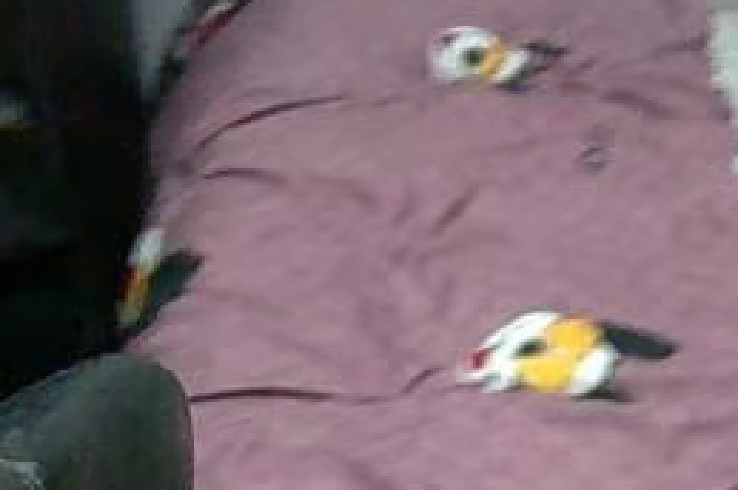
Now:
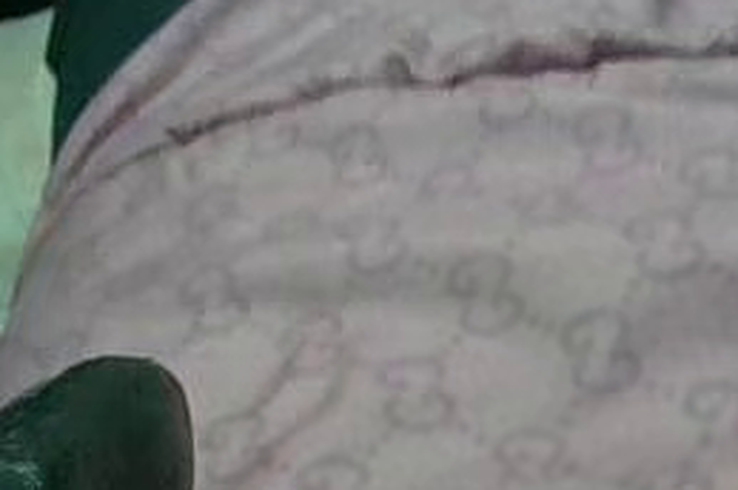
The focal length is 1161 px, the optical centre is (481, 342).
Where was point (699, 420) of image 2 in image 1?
out of view
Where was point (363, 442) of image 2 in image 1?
out of view
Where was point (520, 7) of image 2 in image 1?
out of view
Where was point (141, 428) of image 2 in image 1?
on the gripper
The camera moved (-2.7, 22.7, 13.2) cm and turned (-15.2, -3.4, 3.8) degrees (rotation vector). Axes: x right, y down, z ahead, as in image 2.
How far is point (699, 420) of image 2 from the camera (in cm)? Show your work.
In image 1: out of view, so can't triangulate
Depth by eye ≈ 18.5 cm
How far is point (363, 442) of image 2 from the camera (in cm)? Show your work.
In image 1: out of view, so can't triangulate
Depth by eye ≈ 19.2 cm
